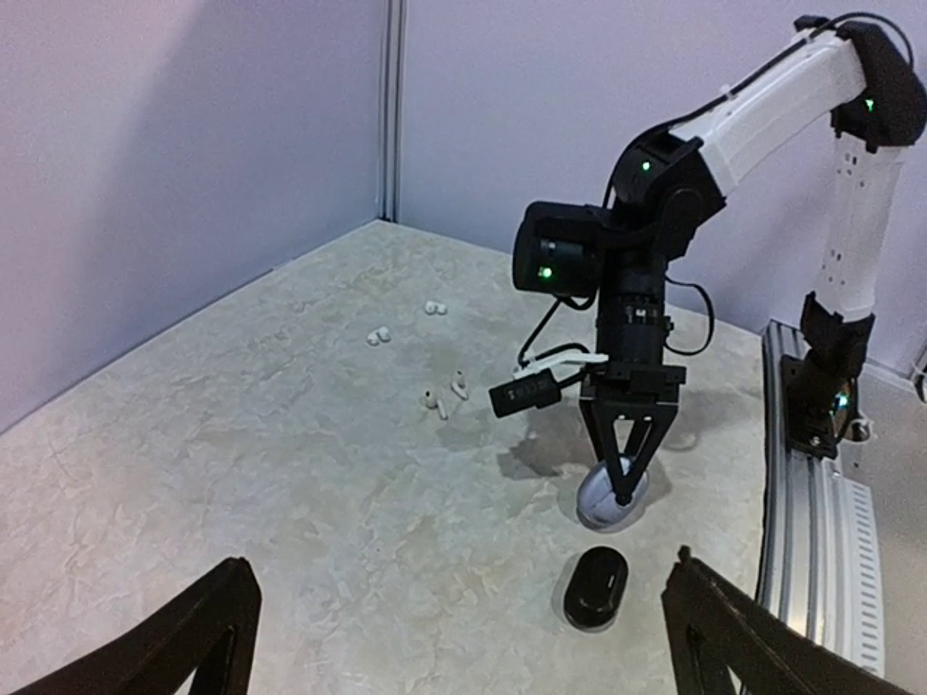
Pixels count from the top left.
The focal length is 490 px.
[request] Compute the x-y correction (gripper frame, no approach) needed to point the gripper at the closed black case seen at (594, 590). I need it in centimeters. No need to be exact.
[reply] Right by 9 centimeters, down by 20 centimeters
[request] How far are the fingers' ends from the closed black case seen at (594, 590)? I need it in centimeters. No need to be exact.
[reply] About 26 centimeters
